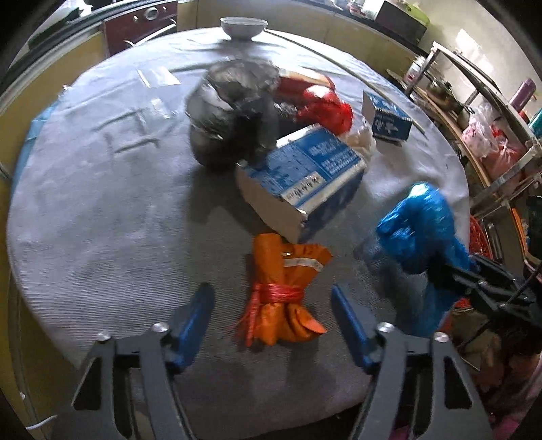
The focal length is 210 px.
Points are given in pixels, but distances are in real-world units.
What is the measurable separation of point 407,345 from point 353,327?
0.027 meters

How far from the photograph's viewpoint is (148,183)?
0.154 m

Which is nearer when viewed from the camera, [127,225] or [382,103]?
[127,225]

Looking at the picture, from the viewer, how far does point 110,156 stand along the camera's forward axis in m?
0.156

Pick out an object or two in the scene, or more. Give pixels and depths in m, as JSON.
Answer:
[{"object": "tied orange bag", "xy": [285, 291], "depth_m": 0.121}]

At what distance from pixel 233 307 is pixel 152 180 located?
124 millimetres

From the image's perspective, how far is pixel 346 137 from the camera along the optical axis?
0.182m

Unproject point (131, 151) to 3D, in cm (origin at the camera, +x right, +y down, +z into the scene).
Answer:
(-13.9, -8.1, 16.3)

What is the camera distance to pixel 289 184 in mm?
132

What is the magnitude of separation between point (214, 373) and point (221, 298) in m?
0.053

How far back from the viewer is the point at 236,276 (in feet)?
0.458

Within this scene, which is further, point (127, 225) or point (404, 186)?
point (404, 186)

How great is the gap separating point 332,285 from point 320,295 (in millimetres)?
13

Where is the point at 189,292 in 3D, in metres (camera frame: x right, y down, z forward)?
(-0.054, 0.041, 0.129)

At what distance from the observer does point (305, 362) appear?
12.4 cm

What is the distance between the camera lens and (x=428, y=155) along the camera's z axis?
0.273 meters

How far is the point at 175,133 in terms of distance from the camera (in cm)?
18.0

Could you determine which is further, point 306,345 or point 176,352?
point 306,345
